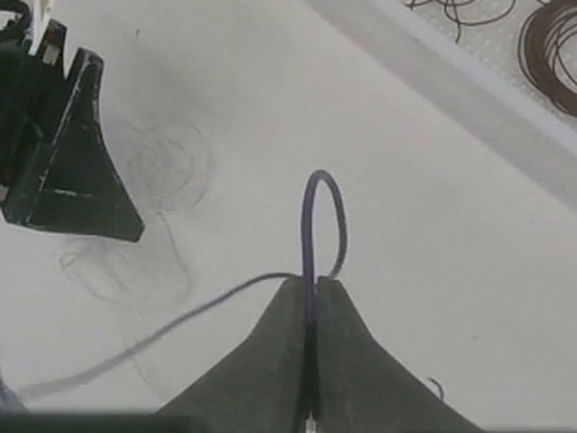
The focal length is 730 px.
1. What's the z-distance of pixel <90, 407> from the camera, in centimetres? Reply in plain English.
The scene depth at pixel <90, 407> is 53.6 centimetres.
2. Say which is nearer to the lens: pixel <60, 364> or pixel <422, 396>. Reply in plain English.
Looking at pixel <60, 364> and pixel <422, 396>, the camera sits closer to pixel <422, 396>.
3. If I drew a straight line from pixel <275, 256> to pixel <422, 396>, how long would it be, in centimetres? Reply in plain English.
Pixel <275, 256> and pixel <422, 396> sit about 47.2 centimetres from each other.
4. Any idea how far pixel <342, 79> is from pixel <90, 407>, in centimetres? Reply in plain English.
Pixel <90, 407> lies at a distance from pixel <342, 79> of about 32.3 centimetres.
5. Estimate depth: pixel <275, 256>. (Unit: centimetres) Reply in plain English.
Measured from the camera, pixel <275, 256> is 55.7 centimetres away.
